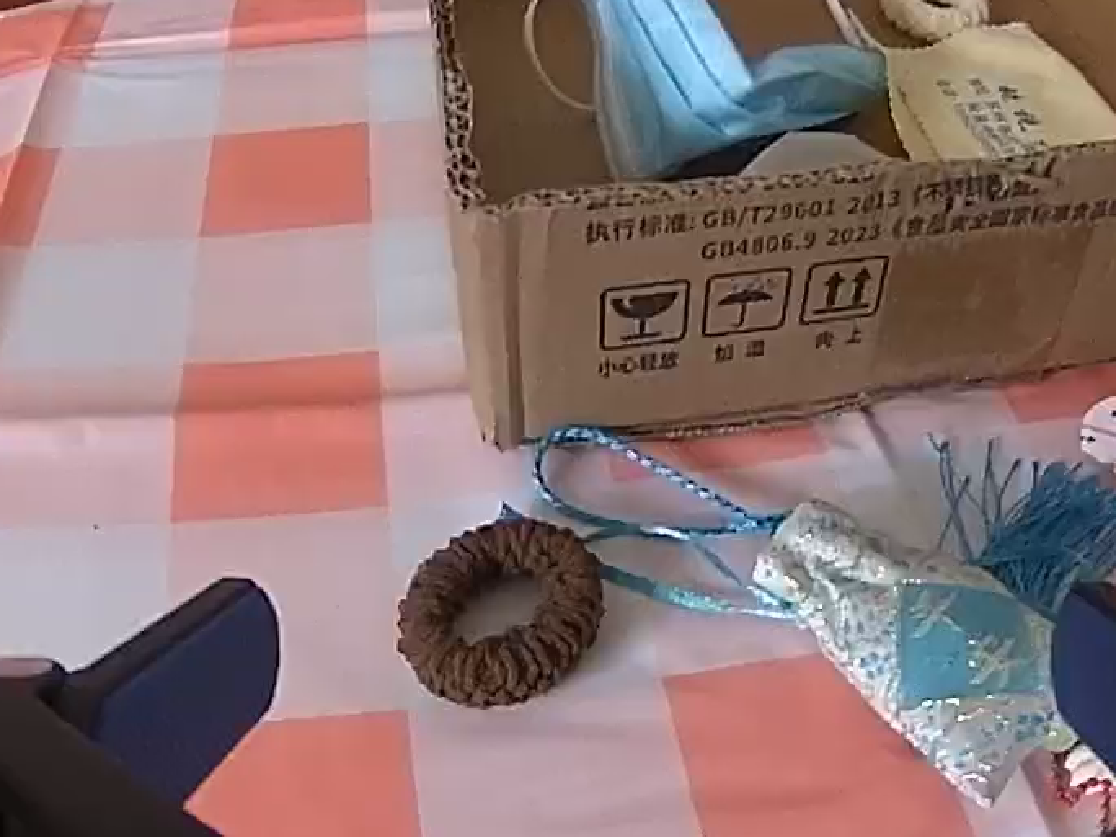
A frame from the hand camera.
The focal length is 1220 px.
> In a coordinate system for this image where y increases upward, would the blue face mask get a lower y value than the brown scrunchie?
no
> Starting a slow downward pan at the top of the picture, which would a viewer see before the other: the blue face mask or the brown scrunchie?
the blue face mask
